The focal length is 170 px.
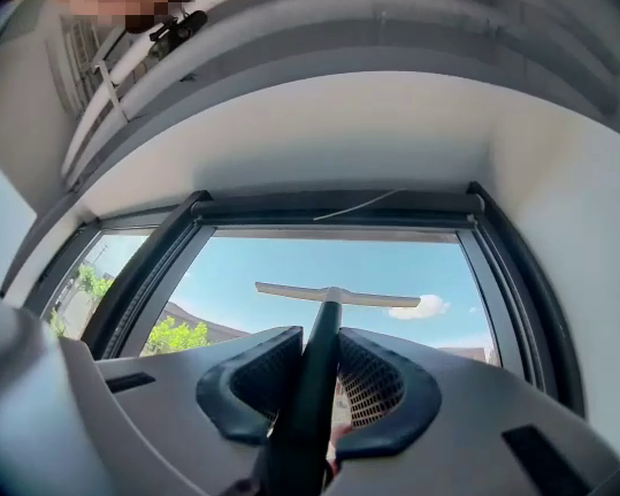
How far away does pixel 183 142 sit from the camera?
44.4 centimetres

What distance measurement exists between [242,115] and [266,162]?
14.5 cm

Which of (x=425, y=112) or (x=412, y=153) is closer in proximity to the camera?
(x=425, y=112)

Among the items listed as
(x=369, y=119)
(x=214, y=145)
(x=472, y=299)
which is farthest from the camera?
(x=214, y=145)

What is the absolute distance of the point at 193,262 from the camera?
489mm

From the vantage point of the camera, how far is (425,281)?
32.9cm

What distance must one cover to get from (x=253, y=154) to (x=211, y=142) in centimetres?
14.7

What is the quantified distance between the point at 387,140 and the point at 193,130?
552 mm

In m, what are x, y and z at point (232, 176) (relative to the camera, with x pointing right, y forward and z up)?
(-0.254, 0.522, 0.231)

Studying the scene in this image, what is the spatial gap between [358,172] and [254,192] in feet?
1.11

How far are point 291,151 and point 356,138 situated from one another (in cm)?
17.1

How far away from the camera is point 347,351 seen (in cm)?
9.2

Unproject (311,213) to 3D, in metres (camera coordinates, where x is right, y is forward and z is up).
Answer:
(0.002, 0.403, 0.081)

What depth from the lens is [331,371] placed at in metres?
0.09

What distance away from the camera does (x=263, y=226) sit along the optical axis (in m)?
0.44

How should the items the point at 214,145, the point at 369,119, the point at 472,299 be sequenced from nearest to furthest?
1. the point at 472,299
2. the point at 369,119
3. the point at 214,145

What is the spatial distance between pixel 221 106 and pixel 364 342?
56.6cm

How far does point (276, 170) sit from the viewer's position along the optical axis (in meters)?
0.48

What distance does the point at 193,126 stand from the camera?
1.317 feet

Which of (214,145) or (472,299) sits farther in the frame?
(214,145)

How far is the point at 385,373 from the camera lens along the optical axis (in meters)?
0.06

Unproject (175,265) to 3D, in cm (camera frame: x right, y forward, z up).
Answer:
(-38.7, 43.4, -5.2)

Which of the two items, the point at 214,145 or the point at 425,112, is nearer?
the point at 425,112
